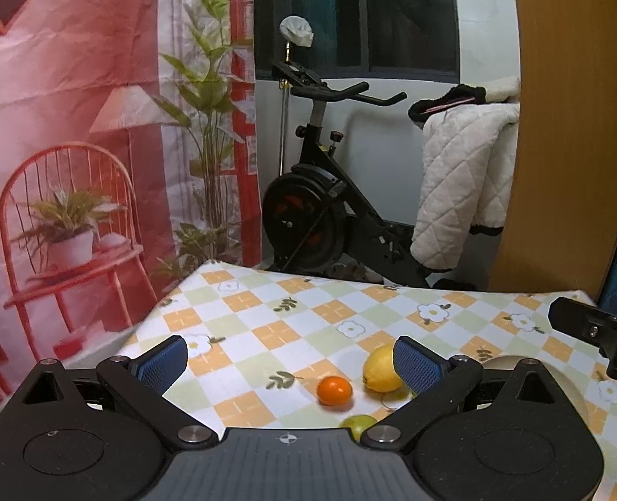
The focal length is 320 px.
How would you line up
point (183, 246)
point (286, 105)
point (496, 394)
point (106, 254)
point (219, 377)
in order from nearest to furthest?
point (496, 394) → point (219, 377) → point (106, 254) → point (183, 246) → point (286, 105)

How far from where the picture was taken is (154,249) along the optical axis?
91.1cm

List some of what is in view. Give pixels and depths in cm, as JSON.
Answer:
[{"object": "desk", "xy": [382, 316], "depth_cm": 51.2}, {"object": "plate", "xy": [499, 361], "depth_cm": 36.5}, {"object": "lemon", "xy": [380, 374], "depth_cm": 34.2}]

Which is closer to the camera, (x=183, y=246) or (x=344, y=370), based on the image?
(x=344, y=370)

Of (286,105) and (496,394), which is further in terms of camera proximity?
(286,105)

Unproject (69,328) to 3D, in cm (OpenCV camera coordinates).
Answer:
(-67.6, 21.7, 71.3)

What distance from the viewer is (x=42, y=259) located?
618 mm

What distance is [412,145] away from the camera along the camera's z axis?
131.1cm

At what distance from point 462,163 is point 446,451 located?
0.886 meters

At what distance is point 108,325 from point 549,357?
1084 mm

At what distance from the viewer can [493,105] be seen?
0.763 m

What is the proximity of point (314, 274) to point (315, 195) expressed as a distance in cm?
38.8

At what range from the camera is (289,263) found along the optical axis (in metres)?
1.549

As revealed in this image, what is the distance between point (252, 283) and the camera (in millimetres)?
605

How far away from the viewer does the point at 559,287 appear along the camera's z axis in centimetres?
61.5

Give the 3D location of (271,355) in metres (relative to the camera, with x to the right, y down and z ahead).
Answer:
(-0.050, 0.144, 0.424)

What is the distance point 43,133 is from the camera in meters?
0.539

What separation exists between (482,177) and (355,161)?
79.8cm
